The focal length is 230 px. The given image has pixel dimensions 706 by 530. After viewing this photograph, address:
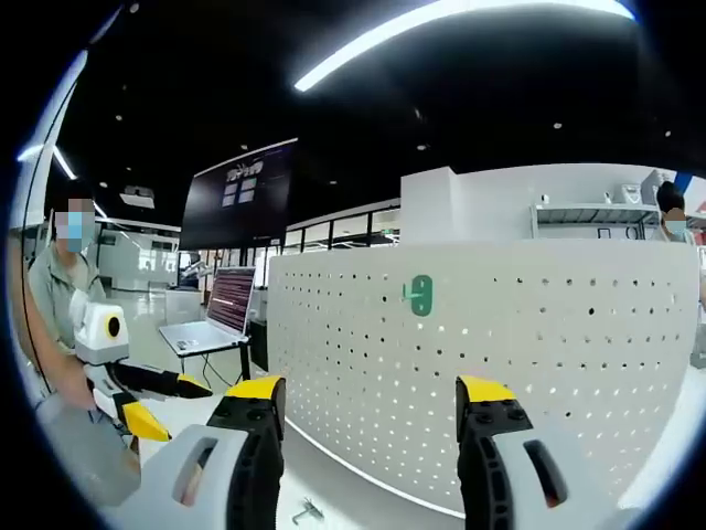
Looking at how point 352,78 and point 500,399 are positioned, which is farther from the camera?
point 352,78

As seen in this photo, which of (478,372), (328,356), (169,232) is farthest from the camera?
(169,232)

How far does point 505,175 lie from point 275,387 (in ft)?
9.88

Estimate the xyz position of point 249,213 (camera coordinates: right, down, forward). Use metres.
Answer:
(-0.368, -0.182, 0.654)

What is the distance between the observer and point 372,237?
418.8 cm

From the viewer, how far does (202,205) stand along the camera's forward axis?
73.4cm

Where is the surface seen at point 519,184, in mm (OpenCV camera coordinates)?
(1759, -1001, 2149)

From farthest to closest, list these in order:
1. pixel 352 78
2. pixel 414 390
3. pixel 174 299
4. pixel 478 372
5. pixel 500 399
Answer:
pixel 174 299 > pixel 352 78 > pixel 414 390 > pixel 478 372 > pixel 500 399

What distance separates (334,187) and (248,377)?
3.36m

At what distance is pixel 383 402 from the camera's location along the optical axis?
271 millimetres

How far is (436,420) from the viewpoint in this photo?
0.22 m

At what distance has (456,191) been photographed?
8.690 feet

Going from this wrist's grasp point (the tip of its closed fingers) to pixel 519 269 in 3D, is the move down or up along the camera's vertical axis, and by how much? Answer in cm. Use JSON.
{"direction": "up", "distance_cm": 5.7}

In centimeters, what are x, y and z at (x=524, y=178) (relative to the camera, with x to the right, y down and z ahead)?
(182.8, -108.1, 209.9)

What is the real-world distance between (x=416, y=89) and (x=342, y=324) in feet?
7.65

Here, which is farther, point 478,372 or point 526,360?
point 478,372

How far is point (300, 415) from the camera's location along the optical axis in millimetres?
391

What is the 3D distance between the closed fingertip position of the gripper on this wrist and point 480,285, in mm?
135

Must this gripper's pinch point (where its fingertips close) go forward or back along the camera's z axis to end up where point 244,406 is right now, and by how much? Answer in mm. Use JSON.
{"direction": "back", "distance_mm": 60}

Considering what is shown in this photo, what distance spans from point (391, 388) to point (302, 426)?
266 millimetres

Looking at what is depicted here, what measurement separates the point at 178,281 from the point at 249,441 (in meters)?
5.15

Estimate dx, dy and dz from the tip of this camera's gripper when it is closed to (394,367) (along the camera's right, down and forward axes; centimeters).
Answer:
(2.2, 6.0, 13.8)

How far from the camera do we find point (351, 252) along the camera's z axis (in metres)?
0.32

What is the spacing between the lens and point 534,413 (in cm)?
15.3

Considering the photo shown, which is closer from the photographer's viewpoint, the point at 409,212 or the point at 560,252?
the point at 560,252

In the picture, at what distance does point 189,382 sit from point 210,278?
4.76 meters

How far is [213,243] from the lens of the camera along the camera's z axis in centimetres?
70.5
